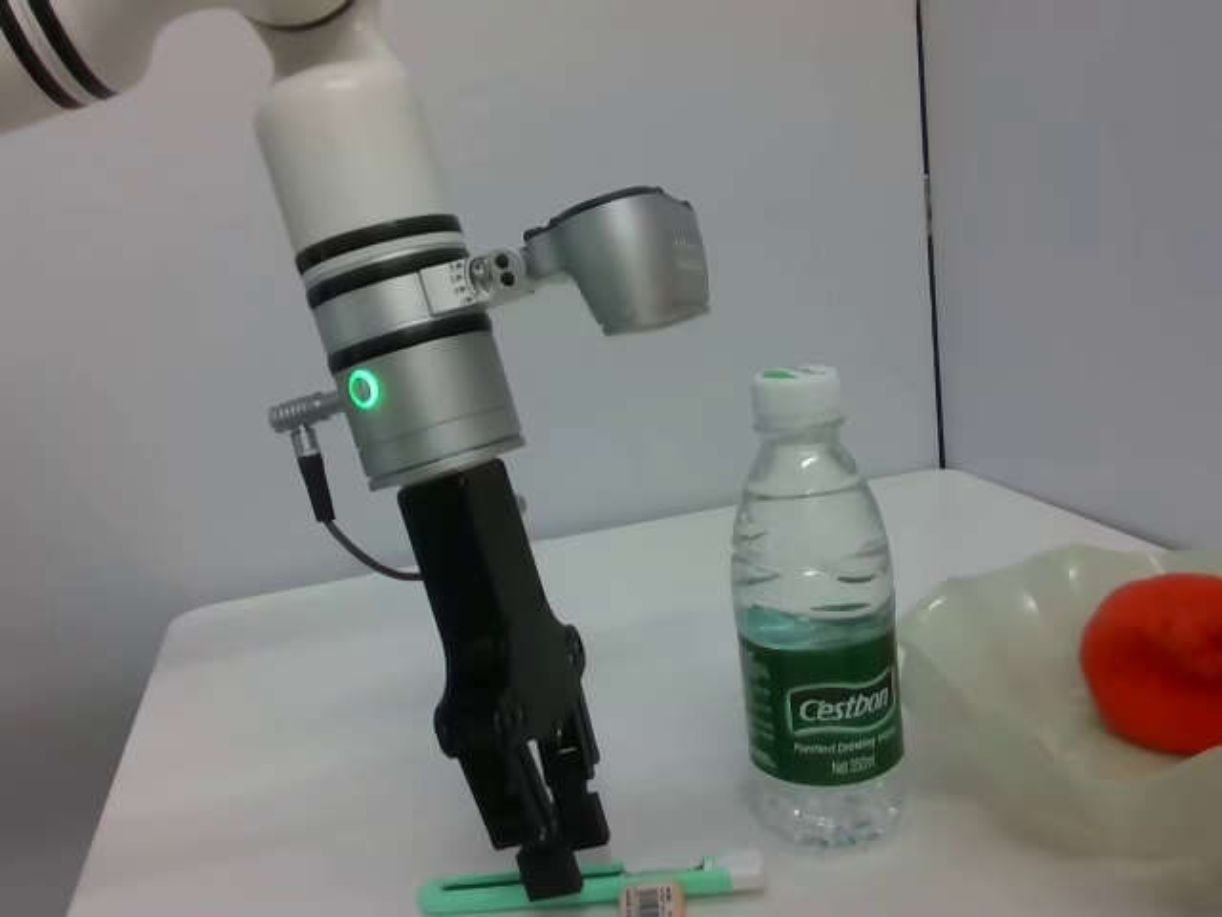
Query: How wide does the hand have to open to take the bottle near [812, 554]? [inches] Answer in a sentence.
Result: A gripper closing on the bottle near [812, 554] needs an opening of about 2.3 inches.
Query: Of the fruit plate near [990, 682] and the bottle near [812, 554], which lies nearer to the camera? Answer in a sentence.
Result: Of the fruit plate near [990, 682] and the bottle near [812, 554], the one in front from the camera's view is the bottle.
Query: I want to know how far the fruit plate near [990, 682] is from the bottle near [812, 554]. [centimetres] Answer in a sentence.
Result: The Euclidean distance from the fruit plate near [990, 682] to the bottle near [812, 554] measures 15.0 centimetres.
